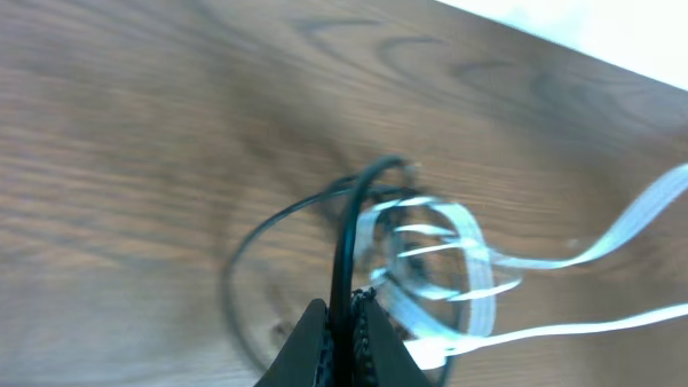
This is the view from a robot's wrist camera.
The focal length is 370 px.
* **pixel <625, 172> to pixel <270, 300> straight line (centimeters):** 54.8
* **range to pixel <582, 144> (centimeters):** 52.1
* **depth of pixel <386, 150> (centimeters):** 38.7
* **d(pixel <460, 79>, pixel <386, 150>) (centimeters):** 15.7
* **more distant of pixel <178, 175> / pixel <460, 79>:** pixel <460, 79>
